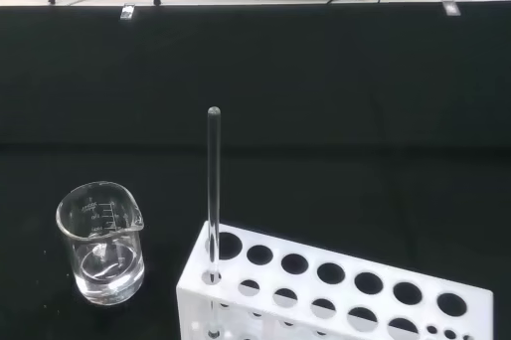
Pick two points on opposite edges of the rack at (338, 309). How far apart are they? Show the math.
Physical size ≈ 23.6 cm
Edge pixels: (177, 294), (492, 294)
Size in pixels = 492 - 177 = 315 px
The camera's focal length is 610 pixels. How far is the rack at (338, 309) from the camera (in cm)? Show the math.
Depth = focal length · physical size / size in pixels = 610 · 23.6 / 315 = 45.7 cm
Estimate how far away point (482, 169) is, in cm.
67.8
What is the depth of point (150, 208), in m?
0.649
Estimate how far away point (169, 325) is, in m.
0.544
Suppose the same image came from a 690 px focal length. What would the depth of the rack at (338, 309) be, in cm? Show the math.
Depth = focal length · physical size / size in pixels = 690 · 23.6 / 315 = 51.7 cm
